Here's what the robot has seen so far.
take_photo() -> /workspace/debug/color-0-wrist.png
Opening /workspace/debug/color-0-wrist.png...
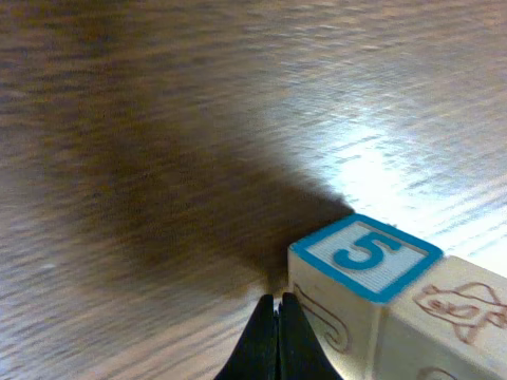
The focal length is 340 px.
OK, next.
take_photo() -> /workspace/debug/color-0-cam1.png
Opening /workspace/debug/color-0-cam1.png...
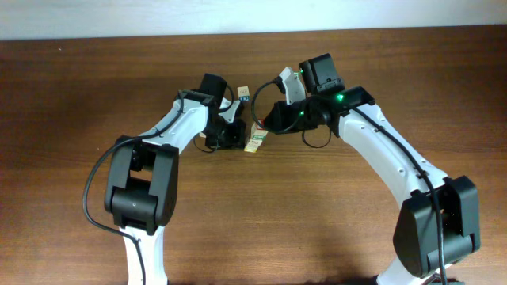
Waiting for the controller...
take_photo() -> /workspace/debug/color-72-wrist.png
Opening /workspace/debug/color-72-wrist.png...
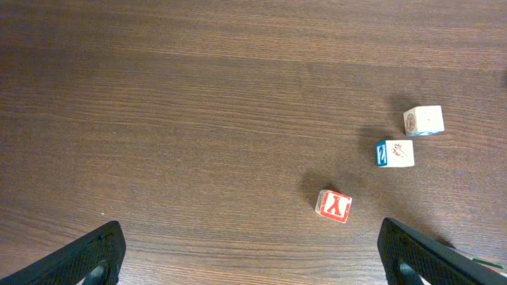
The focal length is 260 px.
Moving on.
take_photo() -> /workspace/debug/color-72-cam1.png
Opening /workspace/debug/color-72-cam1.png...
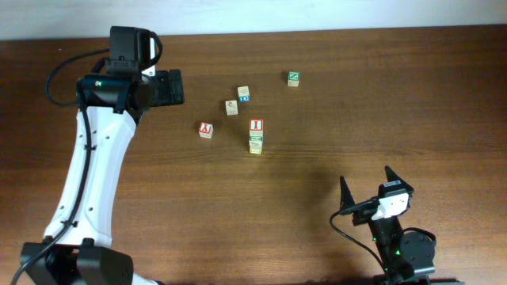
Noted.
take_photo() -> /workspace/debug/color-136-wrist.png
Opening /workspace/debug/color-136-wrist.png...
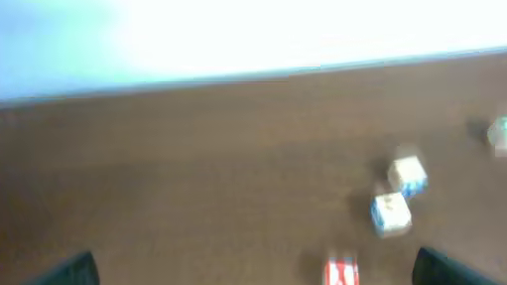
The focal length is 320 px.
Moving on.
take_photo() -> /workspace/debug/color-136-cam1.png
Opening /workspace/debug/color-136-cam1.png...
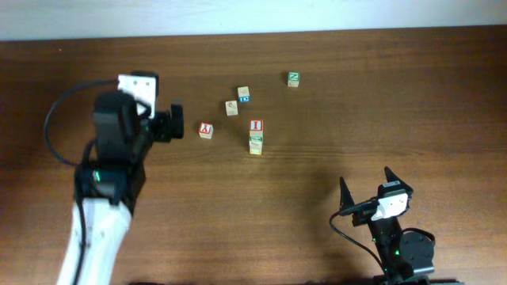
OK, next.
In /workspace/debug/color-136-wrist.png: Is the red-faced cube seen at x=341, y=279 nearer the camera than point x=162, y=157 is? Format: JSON {"result": true}
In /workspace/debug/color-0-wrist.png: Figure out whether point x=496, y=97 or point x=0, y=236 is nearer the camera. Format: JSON {"result": "point x=0, y=236"}
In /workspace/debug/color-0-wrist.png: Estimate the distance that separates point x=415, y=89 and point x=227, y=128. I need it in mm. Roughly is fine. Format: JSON {"result_mm": 59}
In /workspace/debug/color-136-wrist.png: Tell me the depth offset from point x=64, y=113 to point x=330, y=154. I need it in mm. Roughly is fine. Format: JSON {"result_mm": -87}
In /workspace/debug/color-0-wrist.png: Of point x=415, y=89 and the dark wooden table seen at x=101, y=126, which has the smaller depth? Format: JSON {"result": "dark wooden table seen at x=101, y=126"}
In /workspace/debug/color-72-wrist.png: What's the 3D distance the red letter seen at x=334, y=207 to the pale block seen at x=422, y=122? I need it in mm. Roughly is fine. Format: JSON {"result_mm": 146}
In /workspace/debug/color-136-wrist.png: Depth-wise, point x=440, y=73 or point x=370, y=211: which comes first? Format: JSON {"result": "point x=370, y=211"}
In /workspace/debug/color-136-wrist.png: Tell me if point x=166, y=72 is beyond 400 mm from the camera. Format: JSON {"result": true}
